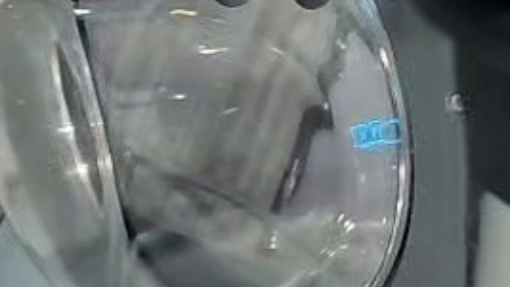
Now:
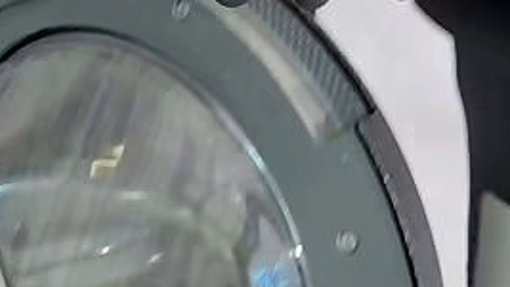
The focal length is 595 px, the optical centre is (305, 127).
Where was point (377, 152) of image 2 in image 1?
hidden
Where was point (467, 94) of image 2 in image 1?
on the gripper
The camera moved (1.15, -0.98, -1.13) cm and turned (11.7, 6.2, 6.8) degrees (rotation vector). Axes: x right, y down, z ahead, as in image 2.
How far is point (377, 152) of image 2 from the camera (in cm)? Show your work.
Same point in image 1: hidden, so can't triangulate
Estimated depth ≈ 28.0 cm
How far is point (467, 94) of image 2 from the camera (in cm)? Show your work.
Same point in image 1: it moves with the camera, so can't triangulate
Estimated depth ≈ 7.9 cm
